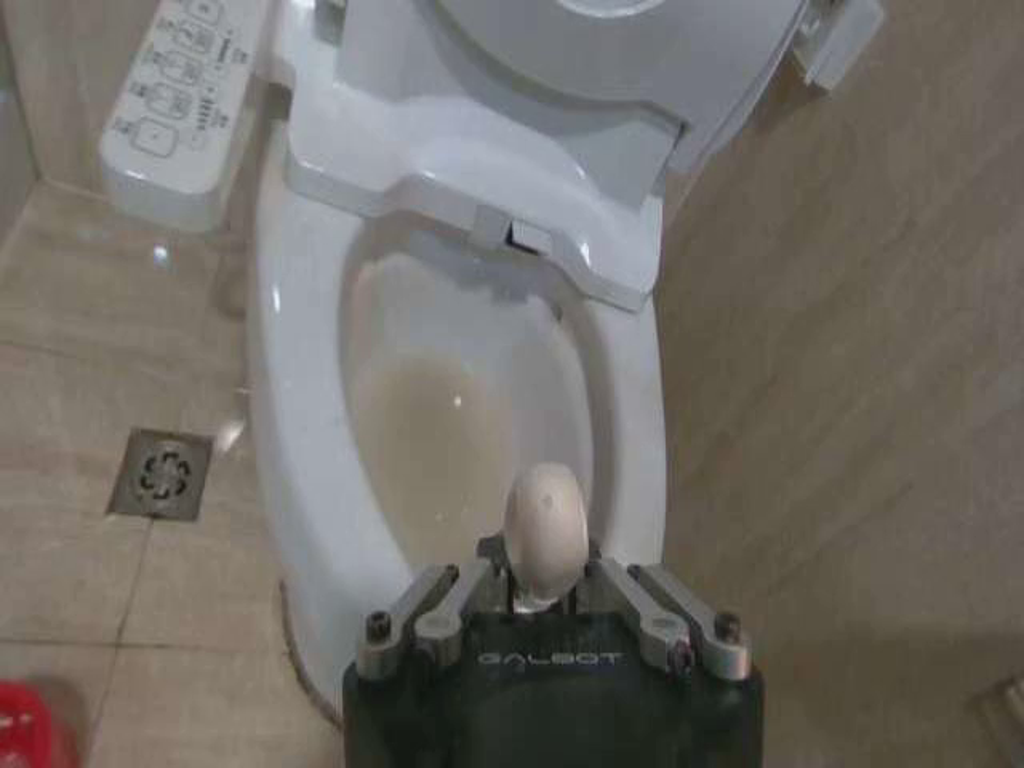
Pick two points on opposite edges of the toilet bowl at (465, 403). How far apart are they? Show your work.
Real size ≈ 37.5 cm
Endpoints: (254, 418), (659, 390)
Apparent size = √((659 - 254)² + (418 - 390)²) = 406 px
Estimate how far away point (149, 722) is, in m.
0.580
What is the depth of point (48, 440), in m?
0.673
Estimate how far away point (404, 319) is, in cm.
59.4
